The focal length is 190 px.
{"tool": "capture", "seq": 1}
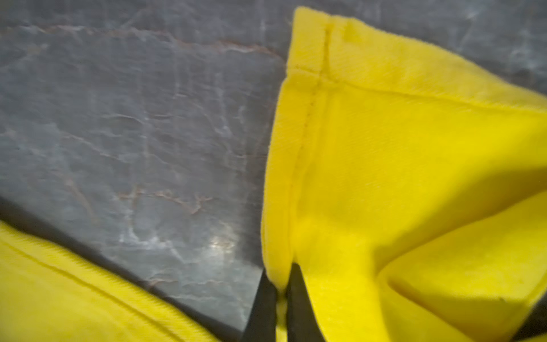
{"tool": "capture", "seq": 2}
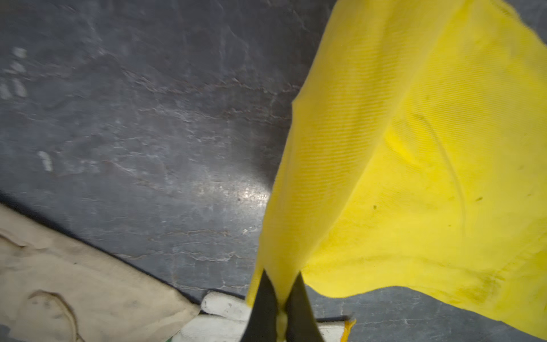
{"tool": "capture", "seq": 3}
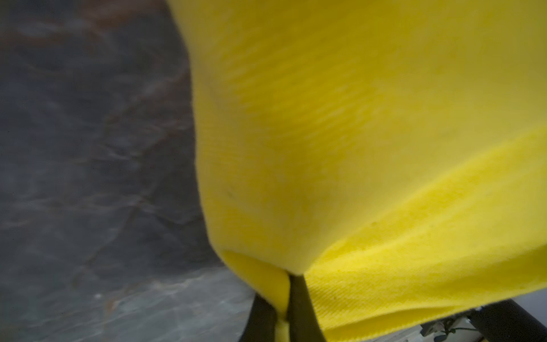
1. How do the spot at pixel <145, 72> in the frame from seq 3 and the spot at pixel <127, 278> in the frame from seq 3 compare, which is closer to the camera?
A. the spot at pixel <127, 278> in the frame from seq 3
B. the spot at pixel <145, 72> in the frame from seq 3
B
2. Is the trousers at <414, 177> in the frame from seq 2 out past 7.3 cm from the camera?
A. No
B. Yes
B
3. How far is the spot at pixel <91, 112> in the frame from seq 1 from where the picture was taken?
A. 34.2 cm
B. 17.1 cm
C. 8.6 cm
C
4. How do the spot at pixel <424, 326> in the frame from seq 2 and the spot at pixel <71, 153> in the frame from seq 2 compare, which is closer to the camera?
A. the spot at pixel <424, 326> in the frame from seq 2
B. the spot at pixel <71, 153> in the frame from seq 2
B
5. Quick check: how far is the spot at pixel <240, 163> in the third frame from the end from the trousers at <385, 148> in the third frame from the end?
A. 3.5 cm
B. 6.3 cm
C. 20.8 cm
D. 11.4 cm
B
